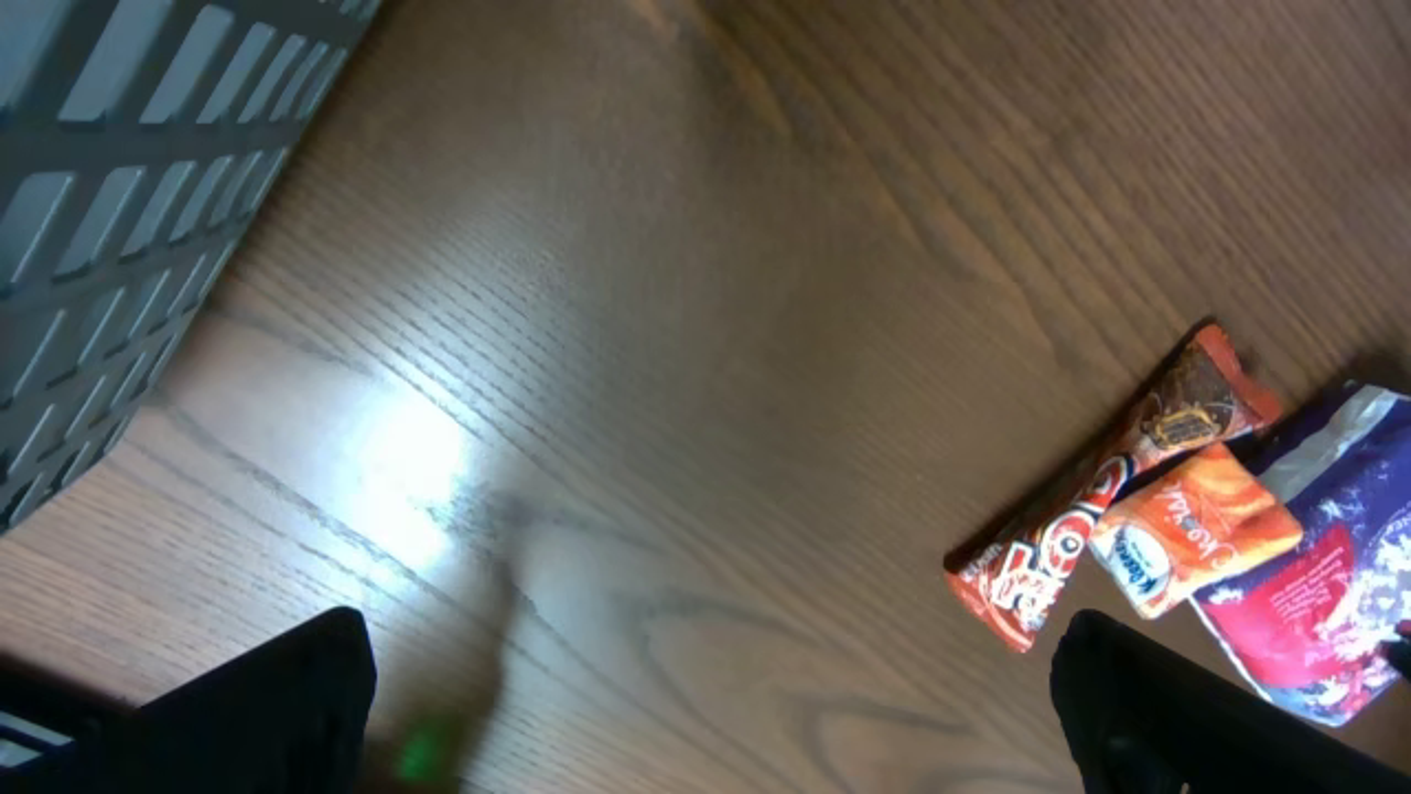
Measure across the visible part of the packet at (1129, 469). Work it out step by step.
Actual size ≈ 17.0 cm
Edge pixels: (974, 614), (1239, 368)
Size in pixels = √((1239 − 974)² + (614 − 368)²) = 362 px
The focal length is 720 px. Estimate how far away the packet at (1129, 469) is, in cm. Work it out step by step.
Depth = focal length × actual size ÷ size in pixels = 720 × 17.0 ÷ 362 = 33.8 cm
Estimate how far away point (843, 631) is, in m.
0.37
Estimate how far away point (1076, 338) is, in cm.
33.6
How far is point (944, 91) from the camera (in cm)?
29.6
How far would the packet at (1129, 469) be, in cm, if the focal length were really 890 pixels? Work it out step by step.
Depth = focal length × actual size ÷ size in pixels = 890 × 17.0 ÷ 362 = 41.8 cm
